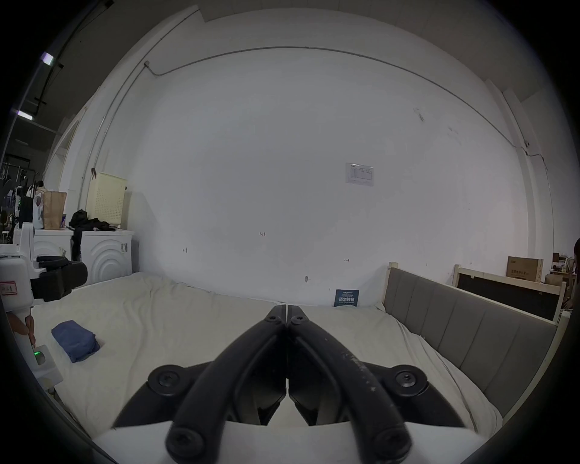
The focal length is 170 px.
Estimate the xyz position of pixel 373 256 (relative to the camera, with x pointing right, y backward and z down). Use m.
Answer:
(0.609, -1.153, 0.176)

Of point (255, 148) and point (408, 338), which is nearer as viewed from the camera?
point (408, 338)

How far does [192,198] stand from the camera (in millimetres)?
1230

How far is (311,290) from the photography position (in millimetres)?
1166

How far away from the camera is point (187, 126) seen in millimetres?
1252

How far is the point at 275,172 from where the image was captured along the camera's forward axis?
1201 millimetres

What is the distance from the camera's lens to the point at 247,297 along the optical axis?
1180mm

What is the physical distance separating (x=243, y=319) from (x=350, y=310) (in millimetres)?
684

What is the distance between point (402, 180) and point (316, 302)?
3.835ft

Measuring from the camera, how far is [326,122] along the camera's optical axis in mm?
1187

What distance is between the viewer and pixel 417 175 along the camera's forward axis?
45.09 inches

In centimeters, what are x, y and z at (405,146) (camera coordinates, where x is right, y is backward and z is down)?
(100.6, -115.3, -74.8)

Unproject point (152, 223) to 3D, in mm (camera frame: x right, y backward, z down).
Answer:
(-1266, -1249, -81)

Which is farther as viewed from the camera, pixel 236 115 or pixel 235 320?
pixel 236 115

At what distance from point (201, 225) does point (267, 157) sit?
725mm

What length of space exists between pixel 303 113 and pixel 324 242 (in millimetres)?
1059

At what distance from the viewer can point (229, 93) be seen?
122.9cm

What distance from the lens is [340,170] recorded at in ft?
3.871

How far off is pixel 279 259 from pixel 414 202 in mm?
1157

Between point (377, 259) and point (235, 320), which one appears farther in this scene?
point (377, 259)

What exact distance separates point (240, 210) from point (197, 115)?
43.69 inches

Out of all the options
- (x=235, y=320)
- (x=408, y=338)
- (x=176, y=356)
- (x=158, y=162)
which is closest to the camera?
(x=176, y=356)

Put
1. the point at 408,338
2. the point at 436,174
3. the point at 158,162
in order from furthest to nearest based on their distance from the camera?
the point at 158,162 > the point at 436,174 > the point at 408,338
